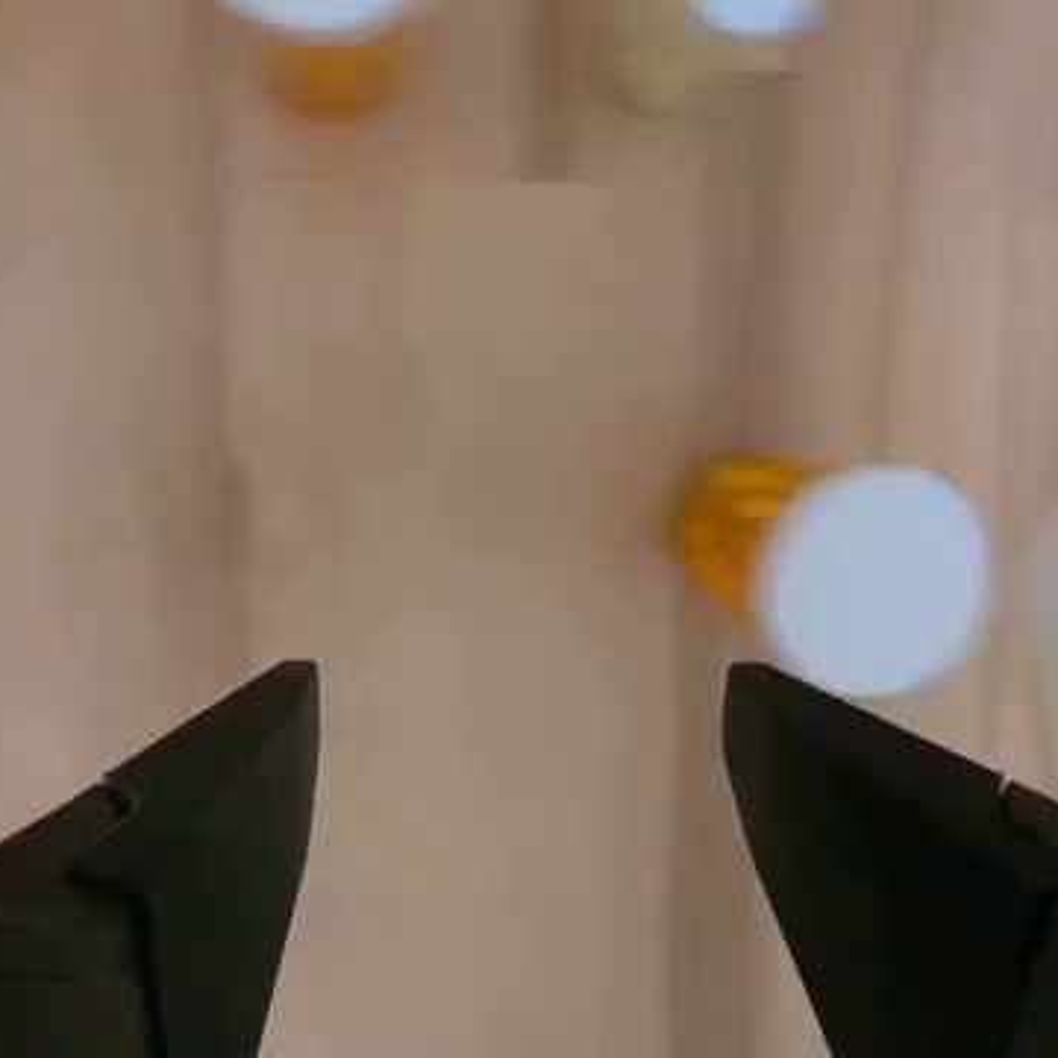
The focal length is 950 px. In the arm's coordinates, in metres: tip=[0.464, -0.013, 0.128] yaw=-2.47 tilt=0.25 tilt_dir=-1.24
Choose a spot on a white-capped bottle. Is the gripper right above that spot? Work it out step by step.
White-capped bottle: at (856, 568)
Spot straight below the gripper: (443, 547)
Gap right in the image: about 0.074 m
Gap up in the image: about 0.004 m
Image right, in the arm's axes = (cos(yaw), sin(yaw)) = (cos(-2.47), sin(-2.47)) = (-0.783, -0.622)
Image up, in the arm's axes = (-sin(yaw), cos(yaw)) = (0.622, -0.783)
Move = gap right * image right + gap up * image up = 0.074 * (-0.783, -0.622) + 0.004 * (0.622, -0.783) = (-0.055, -0.049) m
Goal = tip + move = (0.464, -0.013) + (-0.055, -0.049) = (0.409, -0.062) m
Distance to move = sqrt((-0.055)^2 + (-0.049)^2) = 0.074 m
Lined up (within 0.02 m)? 0.074 >= 0.02, so no
